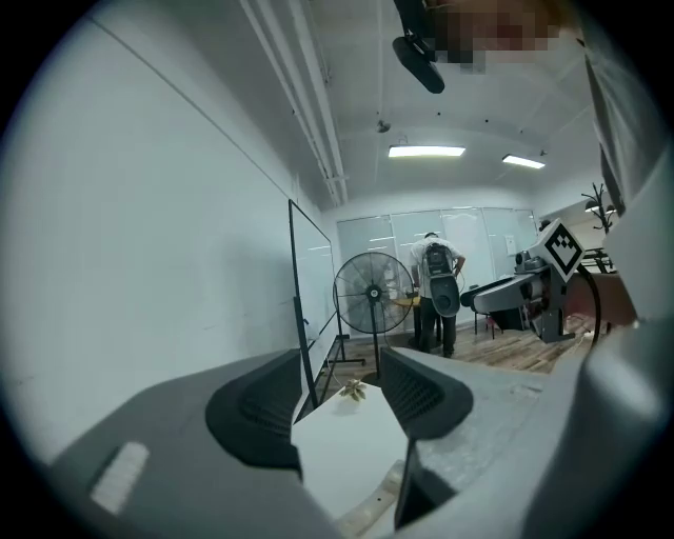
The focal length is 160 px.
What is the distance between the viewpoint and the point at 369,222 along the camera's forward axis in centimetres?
293.2

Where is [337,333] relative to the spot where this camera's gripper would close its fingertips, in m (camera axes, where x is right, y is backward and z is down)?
(-0.031, -2.841, 1.130)

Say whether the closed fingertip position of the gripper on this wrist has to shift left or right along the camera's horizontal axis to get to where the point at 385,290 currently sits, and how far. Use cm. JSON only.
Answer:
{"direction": "right", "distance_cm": 44.1}

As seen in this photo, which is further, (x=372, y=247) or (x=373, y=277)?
(x=372, y=247)

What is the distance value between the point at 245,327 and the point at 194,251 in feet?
1.570

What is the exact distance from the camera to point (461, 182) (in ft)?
8.674

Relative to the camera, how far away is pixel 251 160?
3.080 feet

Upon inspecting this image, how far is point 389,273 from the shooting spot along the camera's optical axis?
4.817 ft

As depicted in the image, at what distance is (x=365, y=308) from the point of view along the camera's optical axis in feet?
4.858

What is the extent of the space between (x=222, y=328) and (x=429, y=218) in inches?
133.77

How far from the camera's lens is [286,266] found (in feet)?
4.566

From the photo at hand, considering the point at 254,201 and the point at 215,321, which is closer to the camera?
the point at 215,321

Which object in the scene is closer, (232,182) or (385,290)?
(232,182)

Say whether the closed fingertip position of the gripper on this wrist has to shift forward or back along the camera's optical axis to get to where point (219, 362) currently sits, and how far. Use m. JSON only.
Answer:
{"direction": "forward", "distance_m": 0.446}

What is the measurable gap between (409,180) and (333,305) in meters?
2.901

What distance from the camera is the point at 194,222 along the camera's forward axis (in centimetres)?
52.9

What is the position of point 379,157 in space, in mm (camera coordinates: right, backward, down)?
(834, -2783, -2343)

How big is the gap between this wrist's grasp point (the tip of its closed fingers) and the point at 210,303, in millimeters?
747

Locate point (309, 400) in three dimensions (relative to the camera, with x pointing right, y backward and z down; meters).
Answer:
(-0.299, -1.335, 1.301)

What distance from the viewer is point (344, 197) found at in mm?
2772

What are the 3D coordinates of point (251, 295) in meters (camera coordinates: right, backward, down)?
(-0.520, -0.871, 0.139)

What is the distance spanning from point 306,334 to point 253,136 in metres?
1.527

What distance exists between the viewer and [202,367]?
1.534 feet

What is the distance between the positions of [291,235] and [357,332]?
246.9 centimetres

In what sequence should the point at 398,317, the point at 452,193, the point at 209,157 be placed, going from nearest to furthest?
the point at 209,157, the point at 398,317, the point at 452,193

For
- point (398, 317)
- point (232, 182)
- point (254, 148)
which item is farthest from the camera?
point (398, 317)

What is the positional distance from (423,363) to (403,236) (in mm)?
3095
